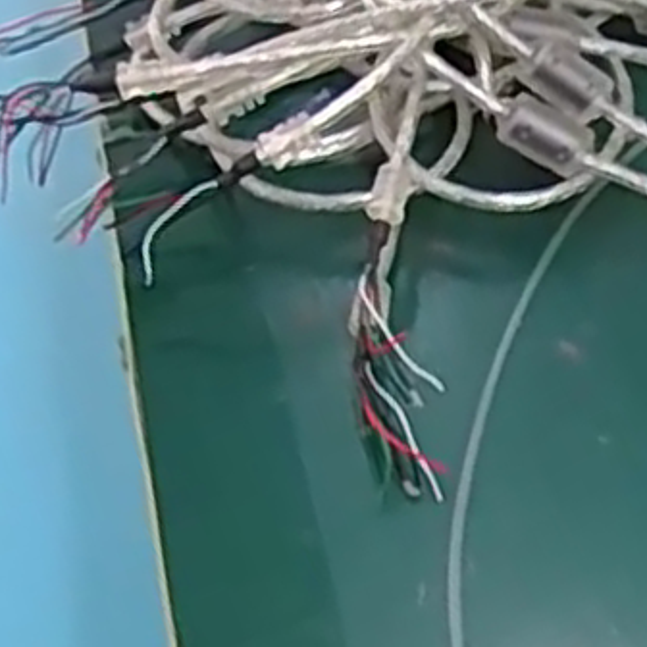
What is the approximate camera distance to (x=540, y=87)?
349 mm

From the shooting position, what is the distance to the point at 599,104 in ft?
1.134

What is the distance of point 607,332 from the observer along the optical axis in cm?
34.8

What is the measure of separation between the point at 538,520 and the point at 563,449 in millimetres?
21

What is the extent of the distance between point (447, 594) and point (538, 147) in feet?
0.408

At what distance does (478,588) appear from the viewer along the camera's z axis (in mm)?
309

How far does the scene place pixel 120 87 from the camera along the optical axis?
0.346 metres

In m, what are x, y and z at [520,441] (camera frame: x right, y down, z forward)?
(0.052, 0.031, 0.330)

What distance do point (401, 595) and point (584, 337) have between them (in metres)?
0.089

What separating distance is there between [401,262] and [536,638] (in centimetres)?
12.0

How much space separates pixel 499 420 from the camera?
33.3cm

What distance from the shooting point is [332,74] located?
0.357 m

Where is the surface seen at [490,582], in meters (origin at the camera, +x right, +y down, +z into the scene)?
(0.041, 0.062, 0.309)

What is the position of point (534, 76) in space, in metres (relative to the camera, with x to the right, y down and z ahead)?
(0.059, -0.069, 0.346)

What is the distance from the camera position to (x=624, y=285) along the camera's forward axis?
0.357m

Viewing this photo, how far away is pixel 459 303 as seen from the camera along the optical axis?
14.27 inches

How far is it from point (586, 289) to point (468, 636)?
0.352ft
